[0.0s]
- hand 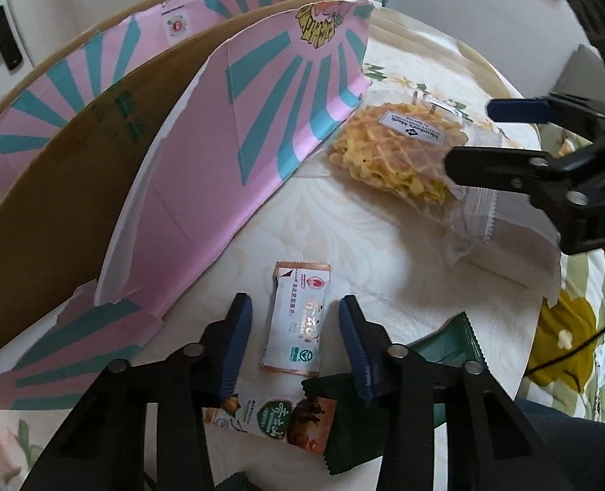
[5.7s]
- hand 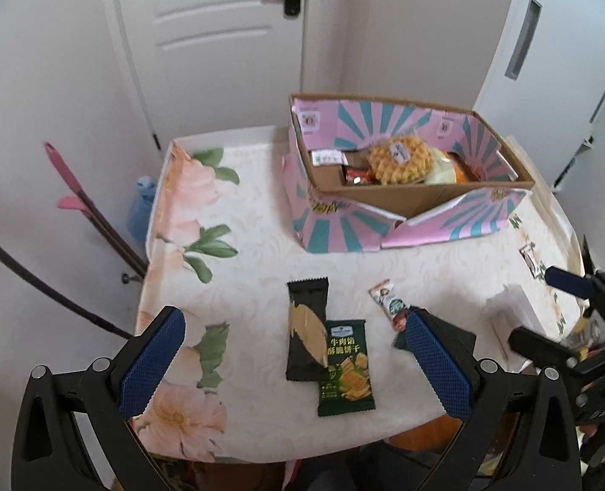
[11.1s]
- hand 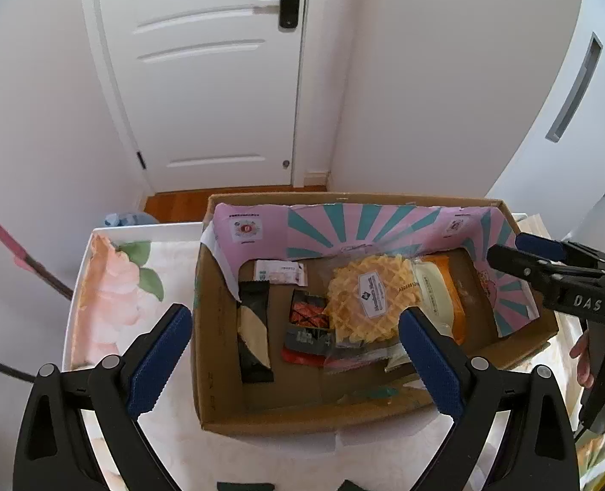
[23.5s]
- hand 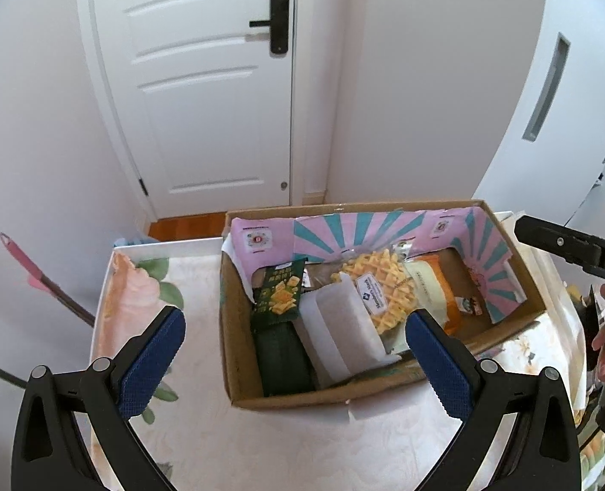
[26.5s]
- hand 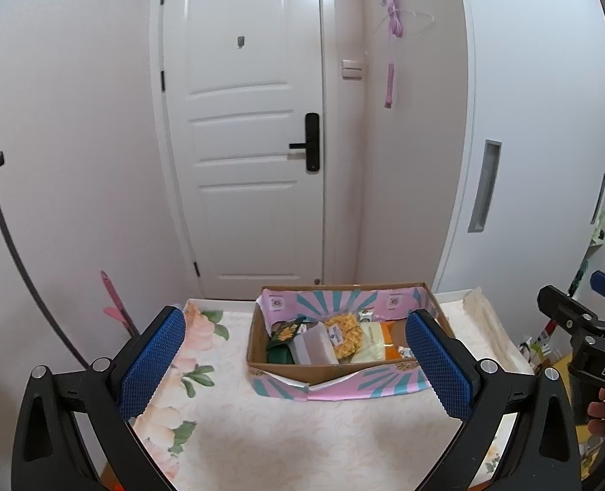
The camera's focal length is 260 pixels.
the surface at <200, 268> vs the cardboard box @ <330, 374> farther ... the surface at <200, 268>
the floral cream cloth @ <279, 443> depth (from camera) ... 305 mm
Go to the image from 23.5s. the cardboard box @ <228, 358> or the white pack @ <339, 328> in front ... the cardboard box
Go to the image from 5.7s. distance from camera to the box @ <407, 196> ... 223 mm
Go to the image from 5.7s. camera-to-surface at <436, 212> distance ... 222 mm
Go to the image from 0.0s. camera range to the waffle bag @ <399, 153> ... 131 mm
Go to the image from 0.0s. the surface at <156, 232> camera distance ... 81 mm
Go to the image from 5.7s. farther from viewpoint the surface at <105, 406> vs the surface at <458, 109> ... the surface at <458, 109>
